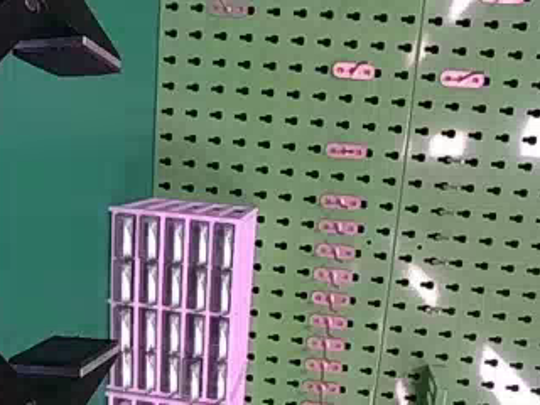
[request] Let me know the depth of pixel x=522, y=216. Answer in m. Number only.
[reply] 0.669
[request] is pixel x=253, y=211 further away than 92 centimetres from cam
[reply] Nope.
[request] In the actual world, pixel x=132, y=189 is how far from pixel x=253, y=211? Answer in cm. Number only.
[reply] 22.6
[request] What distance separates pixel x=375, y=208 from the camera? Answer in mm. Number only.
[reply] 702
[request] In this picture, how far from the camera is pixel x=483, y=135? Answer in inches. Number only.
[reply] 25.8
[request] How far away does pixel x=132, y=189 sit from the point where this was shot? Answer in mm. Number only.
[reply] 685
